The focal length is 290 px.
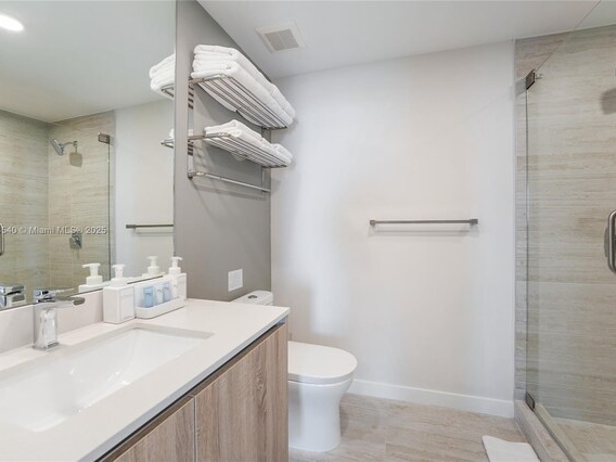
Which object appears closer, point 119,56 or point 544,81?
point 119,56

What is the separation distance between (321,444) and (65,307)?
4.30 feet

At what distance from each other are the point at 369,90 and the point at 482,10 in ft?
2.35

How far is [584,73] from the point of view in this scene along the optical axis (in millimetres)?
1460

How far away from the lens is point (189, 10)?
1.41 meters

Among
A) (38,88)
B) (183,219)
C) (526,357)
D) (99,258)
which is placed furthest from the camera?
(526,357)

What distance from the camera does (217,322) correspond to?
3.31 ft

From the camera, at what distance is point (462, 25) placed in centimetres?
159

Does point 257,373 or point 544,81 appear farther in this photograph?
point 544,81

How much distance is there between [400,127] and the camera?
1916 mm

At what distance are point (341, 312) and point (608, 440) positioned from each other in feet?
4.74

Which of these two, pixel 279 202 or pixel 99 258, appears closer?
pixel 99 258

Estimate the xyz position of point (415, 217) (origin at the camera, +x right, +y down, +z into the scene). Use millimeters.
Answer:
(713, -89, 1889)

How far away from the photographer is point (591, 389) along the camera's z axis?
57.6 inches

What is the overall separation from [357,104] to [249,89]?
838 mm

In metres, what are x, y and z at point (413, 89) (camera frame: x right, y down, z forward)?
(0.70, -0.93, 1.89)

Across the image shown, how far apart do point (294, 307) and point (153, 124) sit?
150cm

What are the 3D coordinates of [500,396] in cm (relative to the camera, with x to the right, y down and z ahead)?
(118, 101, 174)

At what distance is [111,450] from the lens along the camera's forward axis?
0.48 m

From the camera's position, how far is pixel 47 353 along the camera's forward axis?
0.78 metres

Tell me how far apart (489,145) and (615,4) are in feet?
2.49

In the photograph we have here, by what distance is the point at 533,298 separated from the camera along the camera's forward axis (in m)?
1.67

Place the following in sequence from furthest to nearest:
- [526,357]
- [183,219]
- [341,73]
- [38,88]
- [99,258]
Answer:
[341,73] → [526,357] → [183,219] → [99,258] → [38,88]
